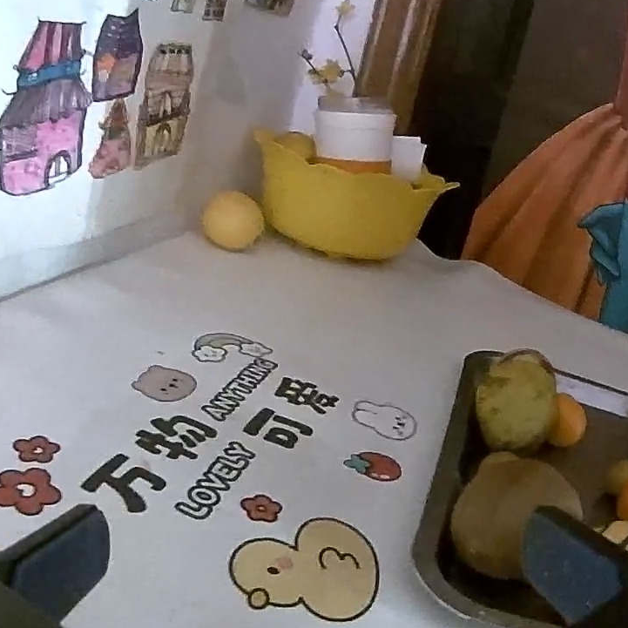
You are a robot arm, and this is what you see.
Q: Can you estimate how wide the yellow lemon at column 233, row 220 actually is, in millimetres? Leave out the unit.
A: 57
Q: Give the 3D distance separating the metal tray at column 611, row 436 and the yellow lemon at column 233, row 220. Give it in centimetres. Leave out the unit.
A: 37.6
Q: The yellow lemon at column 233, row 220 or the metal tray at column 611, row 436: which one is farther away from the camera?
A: yellow lemon
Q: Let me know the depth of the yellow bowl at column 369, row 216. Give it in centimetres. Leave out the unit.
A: 61.1
